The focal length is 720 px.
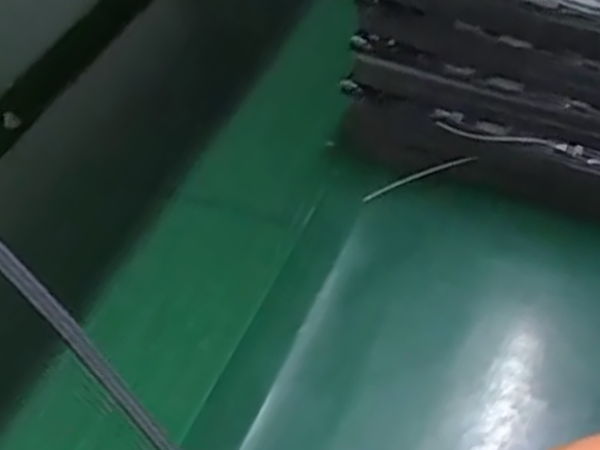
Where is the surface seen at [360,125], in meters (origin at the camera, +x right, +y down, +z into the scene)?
(0.051, -0.078, 0.594)

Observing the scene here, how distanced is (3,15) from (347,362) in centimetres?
116.1

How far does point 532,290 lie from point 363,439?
17.3 centimetres

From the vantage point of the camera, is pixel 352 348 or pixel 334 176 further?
pixel 334 176

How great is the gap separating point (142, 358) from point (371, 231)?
0.202m

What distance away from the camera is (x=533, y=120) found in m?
0.524

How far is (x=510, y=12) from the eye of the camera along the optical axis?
50.7cm

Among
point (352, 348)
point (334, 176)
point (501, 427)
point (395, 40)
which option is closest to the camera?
point (501, 427)

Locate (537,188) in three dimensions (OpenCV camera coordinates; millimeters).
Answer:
(182, -28, 539)

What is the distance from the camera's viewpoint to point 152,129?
66.7cm

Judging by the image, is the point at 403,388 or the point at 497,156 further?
the point at 497,156

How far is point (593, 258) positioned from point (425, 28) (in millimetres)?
210

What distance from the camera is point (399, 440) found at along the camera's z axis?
0.451 metres

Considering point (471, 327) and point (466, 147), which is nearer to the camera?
point (471, 327)

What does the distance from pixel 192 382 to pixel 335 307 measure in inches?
4.62

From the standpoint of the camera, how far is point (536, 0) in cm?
49.9

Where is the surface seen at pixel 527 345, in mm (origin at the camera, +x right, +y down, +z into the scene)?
(161, 85, 486)

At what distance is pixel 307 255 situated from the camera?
0.565 m

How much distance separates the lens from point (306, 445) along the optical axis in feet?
1.451

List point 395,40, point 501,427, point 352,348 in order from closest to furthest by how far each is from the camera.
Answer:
1. point 501,427
2. point 352,348
3. point 395,40

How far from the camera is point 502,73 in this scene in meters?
0.524

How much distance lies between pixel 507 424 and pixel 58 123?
0.436 meters

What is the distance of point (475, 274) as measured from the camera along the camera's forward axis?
0.533 m
